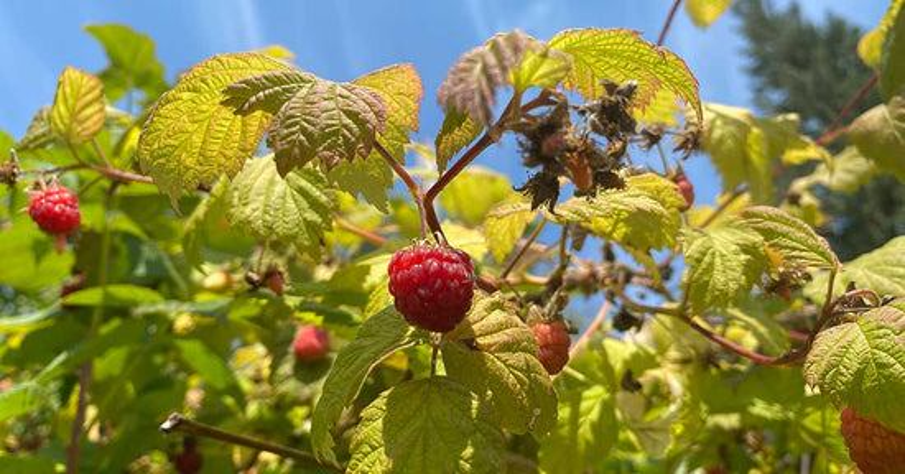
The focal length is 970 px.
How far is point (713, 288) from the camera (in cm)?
31.9
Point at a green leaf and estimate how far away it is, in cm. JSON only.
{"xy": [624, 66], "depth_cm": 25.2}
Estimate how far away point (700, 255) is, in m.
0.326
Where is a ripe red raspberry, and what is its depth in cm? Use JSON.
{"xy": [431, 285], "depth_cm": 22.6}
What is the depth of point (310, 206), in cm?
33.8
